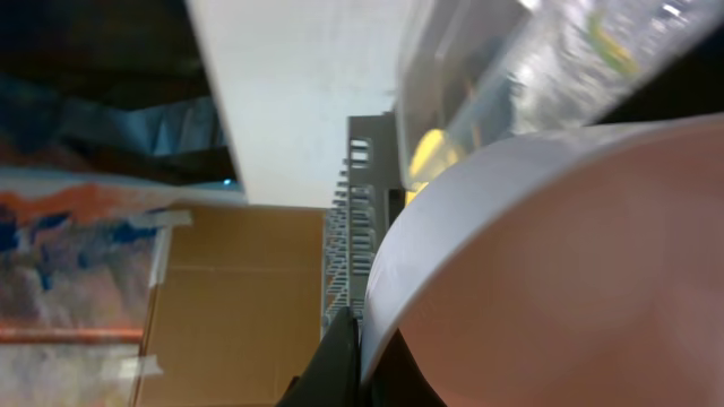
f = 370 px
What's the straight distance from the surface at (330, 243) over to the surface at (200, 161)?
It comes to 0.505 m.

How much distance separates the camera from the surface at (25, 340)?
Maybe 1.004 m.

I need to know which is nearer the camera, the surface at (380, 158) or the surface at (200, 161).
The surface at (380, 158) is in front.

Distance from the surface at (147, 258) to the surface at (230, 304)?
Looks like 0.297 m.

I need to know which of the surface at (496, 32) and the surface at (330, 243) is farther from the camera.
The surface at (330, 243) is the more distant one.

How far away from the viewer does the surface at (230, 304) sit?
I'd estimate 1.110 m.

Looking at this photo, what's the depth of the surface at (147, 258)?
Maybe 1.127 m.

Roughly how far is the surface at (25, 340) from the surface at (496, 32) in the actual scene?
Around 1.355 m.

